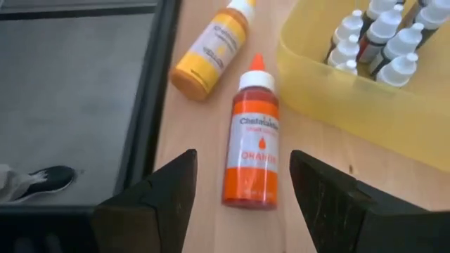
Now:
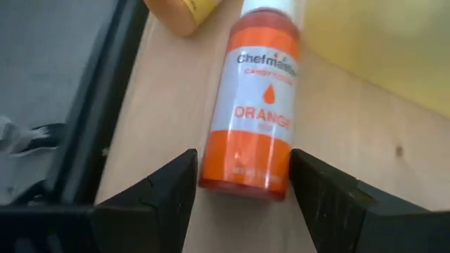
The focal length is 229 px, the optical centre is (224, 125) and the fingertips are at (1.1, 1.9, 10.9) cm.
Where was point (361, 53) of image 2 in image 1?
[318, 108]
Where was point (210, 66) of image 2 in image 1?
[218, 120]
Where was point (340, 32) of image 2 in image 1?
[303, 97]
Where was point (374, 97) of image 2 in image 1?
[331, 133]
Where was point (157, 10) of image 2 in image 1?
[177, 85]
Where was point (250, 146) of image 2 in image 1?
[253, 176]
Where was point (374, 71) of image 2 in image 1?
[329, 118]
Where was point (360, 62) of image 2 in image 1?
[319, 113]
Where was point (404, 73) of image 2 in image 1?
[346, 119]
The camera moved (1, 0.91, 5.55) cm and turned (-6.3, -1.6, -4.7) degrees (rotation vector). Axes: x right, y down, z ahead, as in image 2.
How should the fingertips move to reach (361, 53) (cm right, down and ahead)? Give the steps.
Match in image 1: (318, 108)
Lens distortion: small
Without the rotation = (318, 108) rotated by (6.3, 1.6, 4.7) degrees = (329, 90)
Shift in y = 90 - 53 = 37 px
Pixels from centre = 90 - 125 = -35 px
Depth = (focal length * move down - pixels from centre * move ahead) / shift = (229 * 0.91 - (-35) * 5.55) / 37 = (208.39 - (-194.25)) / 37 = 402.64 / 37 = 10.9 cm
Right of the camera = (x - centre x) * depth / focal length = (361 - 224) * 10.9 / 229 = 6.5 cm
Down from the camera = (y - centre y) * depth / focal length = (53 - 125) * 10.9 / 229 = -3.4 cm
Offset = (right, down, depth) - fingertips = (6.5, -3.4, 10.9) - (1.1, 1.9, 10.9) = (5.4, -5.3, 0.0) cm
Would closing now pinch that exact spot? no
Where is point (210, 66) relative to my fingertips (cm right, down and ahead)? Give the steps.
Match in image 1: (218, 120)
Lens distortion: small
Without the rotation = (218, 120) rotated by (6.3, 1.6, 4.7) degrees = (226, 94)
Shift in y = 94 - 66 = 28 px
Pixels from centre = 94 - 125 = -31 px
Depth = (focal length * move down - pixels from centre * move ahead) / shift = (229 * 0.91 - (-31) * 5.55) / 28 = (208.39 - (-172.05)) / 28 = 380.44 / 28 = 13.6 cm
Right of the camera = (x - centre x) * depth / focal length = (210 - 224) * 13.6 / 229 = -0.8 cm
Down from the camera = (y - centre y) * depth / focal length = (66 - 125) * 13.6 / 229 = -3.5 cm
Offset = (right, down, depth) - fingertips = (-0.8, -3.5, 13.6) - (1.1, 1.9, 10.9) = (-1.9, -5.4, 2.7) cm
Would closing now pinch that exact spot? no
